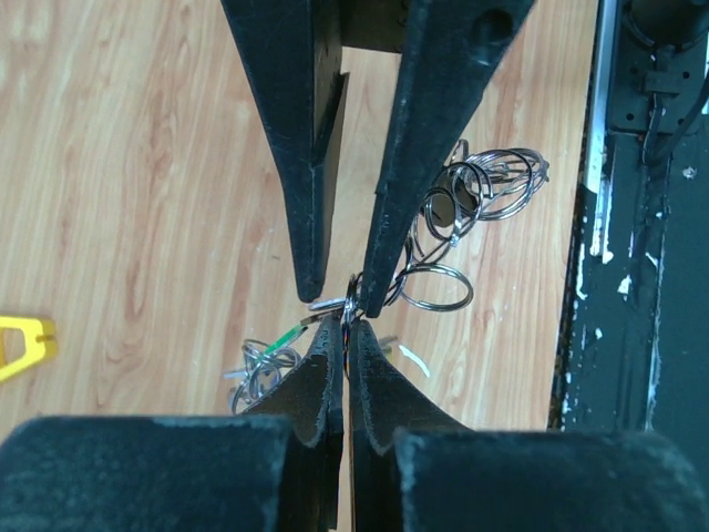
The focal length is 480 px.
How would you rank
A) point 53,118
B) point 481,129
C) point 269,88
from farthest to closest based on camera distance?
1. point 53,118
2. point 481,129
3. point 269,88

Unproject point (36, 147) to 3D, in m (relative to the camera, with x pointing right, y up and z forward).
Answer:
(-0.301, 0.111, 0.447)

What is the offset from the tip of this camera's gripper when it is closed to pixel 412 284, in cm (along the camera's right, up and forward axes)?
(5.1, 0.4, 25.3)

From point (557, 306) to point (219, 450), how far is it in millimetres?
397

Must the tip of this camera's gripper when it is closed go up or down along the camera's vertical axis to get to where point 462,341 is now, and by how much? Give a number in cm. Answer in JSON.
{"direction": "down", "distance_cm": 4.3}

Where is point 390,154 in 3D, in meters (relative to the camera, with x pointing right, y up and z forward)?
(0.008, 0.024, 0.103)

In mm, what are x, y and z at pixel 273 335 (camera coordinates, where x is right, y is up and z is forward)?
(-69, -59, 407)

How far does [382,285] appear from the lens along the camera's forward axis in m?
0.130

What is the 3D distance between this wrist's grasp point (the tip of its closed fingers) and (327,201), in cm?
4.4

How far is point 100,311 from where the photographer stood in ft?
1.390

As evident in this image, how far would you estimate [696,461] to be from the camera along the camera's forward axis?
0.364 metres

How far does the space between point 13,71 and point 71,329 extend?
25.9 centimetres

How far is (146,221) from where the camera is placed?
1.407 feet

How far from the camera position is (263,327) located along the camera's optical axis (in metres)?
0.409

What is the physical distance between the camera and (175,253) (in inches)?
16.67

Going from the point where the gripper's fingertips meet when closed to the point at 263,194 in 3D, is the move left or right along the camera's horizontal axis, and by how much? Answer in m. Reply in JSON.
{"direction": "left", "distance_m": 0.078}

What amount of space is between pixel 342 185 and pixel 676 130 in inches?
10.86

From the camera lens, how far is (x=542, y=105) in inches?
16.07

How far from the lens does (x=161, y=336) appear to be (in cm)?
41.6

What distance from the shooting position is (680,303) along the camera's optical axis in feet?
1.240

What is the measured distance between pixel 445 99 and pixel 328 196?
0.043 meters

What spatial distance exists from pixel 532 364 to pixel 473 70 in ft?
1.118

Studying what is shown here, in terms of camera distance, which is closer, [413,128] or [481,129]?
[413,128]

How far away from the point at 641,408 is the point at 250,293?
0.330 m

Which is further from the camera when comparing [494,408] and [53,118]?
[53,118]

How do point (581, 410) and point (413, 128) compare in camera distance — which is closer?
point (413, 128)

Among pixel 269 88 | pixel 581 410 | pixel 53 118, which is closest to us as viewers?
pixel 269 88
